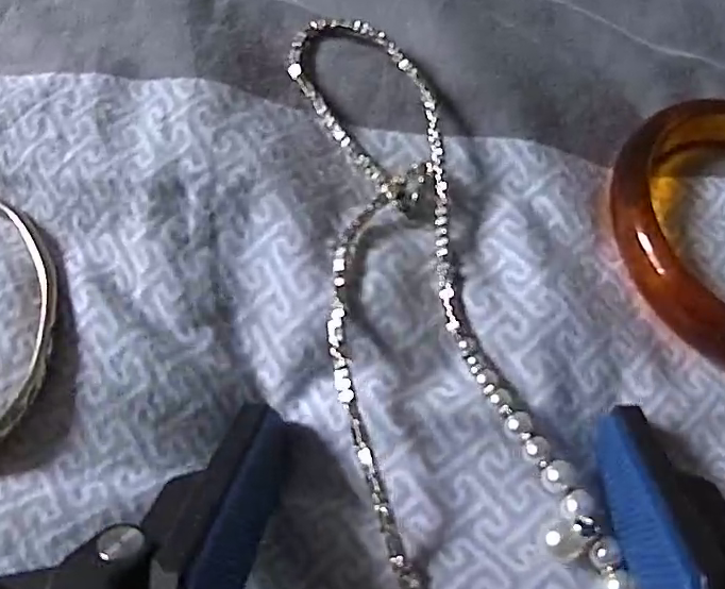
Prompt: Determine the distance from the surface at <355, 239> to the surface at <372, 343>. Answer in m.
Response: 0.022 metres

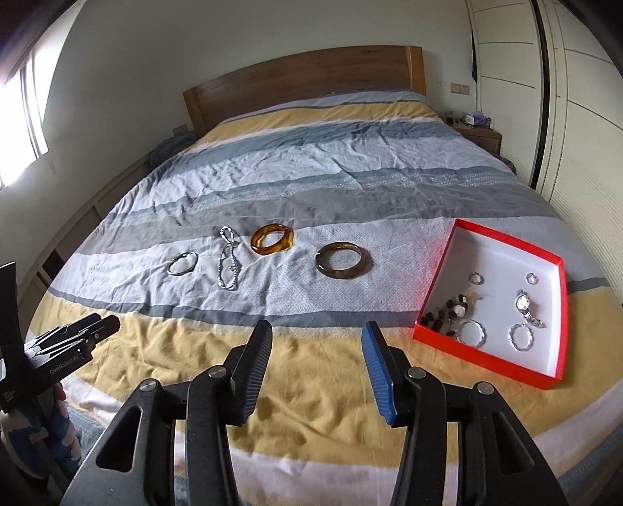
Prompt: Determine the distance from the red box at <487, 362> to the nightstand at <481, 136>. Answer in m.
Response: 1.679 metres

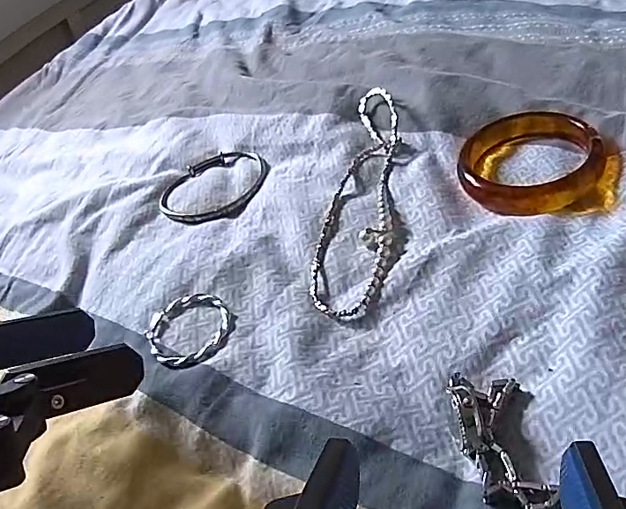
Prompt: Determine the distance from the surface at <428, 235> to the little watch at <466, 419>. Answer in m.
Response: 0.096 metres

